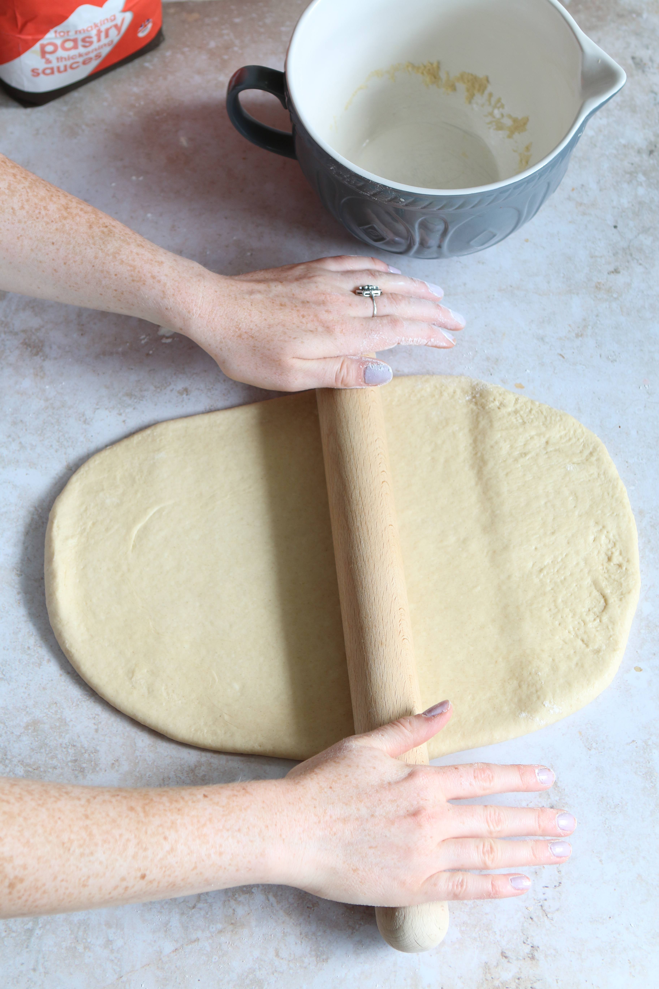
Which of these is closer to the viewer: the spot at (653, 138) or the bowl handle @ (247, 121)?
Answer:
the bowl handle @ (247, 121)
hey which is further back, the wooden rolling pin @ (372, 601) or the spot at (530, 316)
Answer:
the spot at (530, 316)
Depth of the rolled dough @ (263, 575) from the viewer?
Answer:
623 mm
Out of the spot at (9, 700) and the spot at (18, 805), which one is the farther away?
Answer:
the spot at (9, 700)
